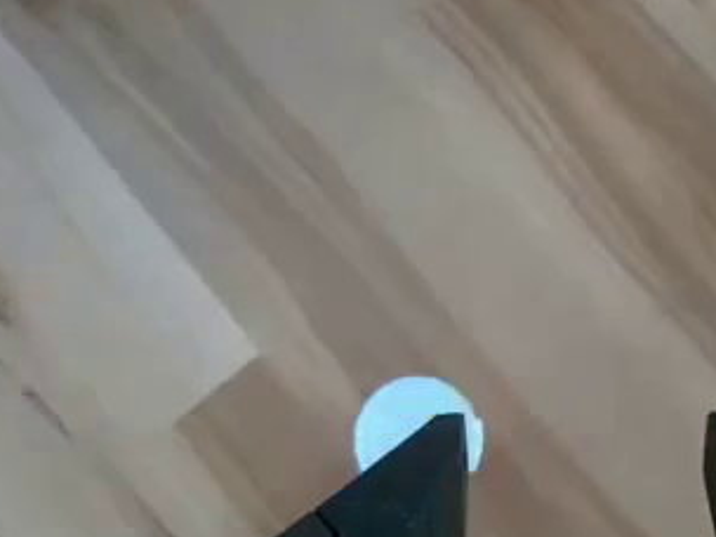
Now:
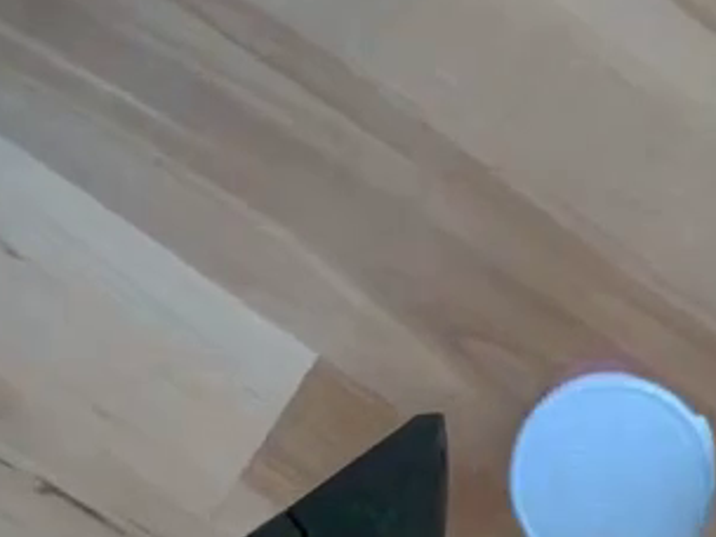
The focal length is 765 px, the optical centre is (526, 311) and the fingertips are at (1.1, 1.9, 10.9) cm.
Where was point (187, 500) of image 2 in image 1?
[128, 427]
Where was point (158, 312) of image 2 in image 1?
[158, 294]
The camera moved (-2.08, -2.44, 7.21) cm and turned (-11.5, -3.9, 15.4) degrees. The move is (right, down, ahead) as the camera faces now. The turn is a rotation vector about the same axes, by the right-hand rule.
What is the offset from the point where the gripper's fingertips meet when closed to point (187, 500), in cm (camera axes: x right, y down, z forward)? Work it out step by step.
In image 1: (128, 427)
Lens distortion: small
Without the rotation = (128, 427) rotated by (11.5, 3.9, -15.4) degrees = (222, 362)
Disparity in y = 362 - 500 = -138 px
Pixels from centre = 362 - 311 = 51 px
Depth = (focal length * move down - pixels from centre * move ahead) / disparity = (765 * (-2.44) - 51 * 7.21) / (-138) = (-1866.6 - 367.71) / (-138) = -2234.31 / (-138) = 16.2 cm
Right of the camera = (x - centre x) * depth / focal length = (187 - 526) * 16.2 / 765 = -7.2 cm
Down from the camera = (y - centre y) * depth / focal length = (500 - 311) * 16.2 / 765 = 4.0 cm
From the fingertips = (right, down, depth) - fingertips = (-7.2, 4.0, 16.2) - (1.1, 1.9, 10.9) = (-8.3, 2.1, 5.3) cm
Would the fingertips close on that exact spot? no
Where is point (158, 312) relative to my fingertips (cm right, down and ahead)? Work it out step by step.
In image 1: (158, 294)
Lens distortion: small
Without the rotation = (158, 294) rotated by (11.5, 3.9, -15.4) degrees = (204, 233)
Disparity in y = 233 - 312 = -79 px
Pixels from centre = 233 - 311 = -78 px
Depth = (focal length * move down - pixels from centre * move ahead) / disparity = (765 * (-2.44) - (-78) * 7.21) / (-79) = (-1866.6 - (-562.38)) / (-79) = -1304.22 / (-79) = 16.5 cm
Right of the camera = (x - centre x) * depth / focal length = (158 - 526) * 16.5 / 765 = -7.9 cm
Down from the camera = (y - centre y) * depth / focal length = (312 - 311) * 16.5 / 765 = 0.0 cm
From the fingertips = (right, down, depth) - fingertips = (-7.9, 0.0, 16.5) - (1.1, 1.9, 10.9) = (-9.0, -1.9, 5.6) cm
Would the fingertips close on that exact spot? no
